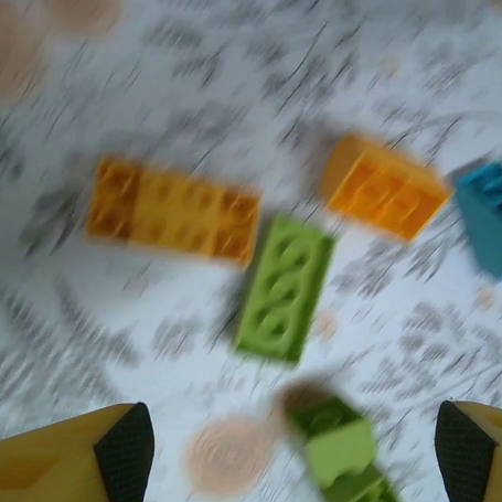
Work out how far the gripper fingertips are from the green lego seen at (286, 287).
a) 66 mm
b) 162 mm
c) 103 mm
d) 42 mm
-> c
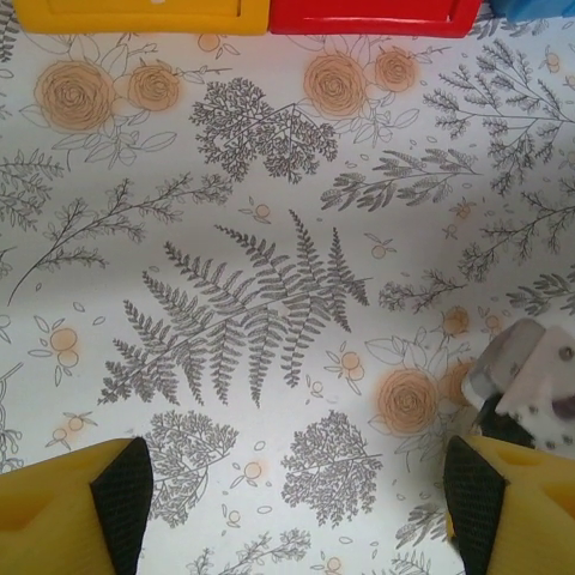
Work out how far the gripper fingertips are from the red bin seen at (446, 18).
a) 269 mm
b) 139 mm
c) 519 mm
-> a
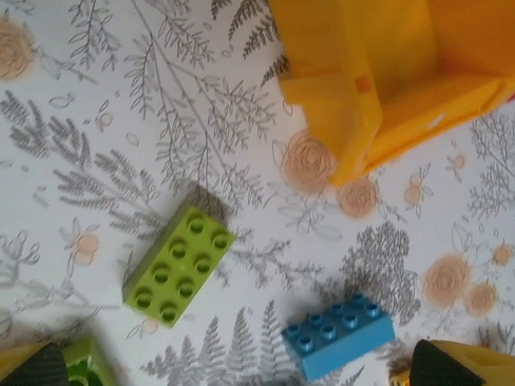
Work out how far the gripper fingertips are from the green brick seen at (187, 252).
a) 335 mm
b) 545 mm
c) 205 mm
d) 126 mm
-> d
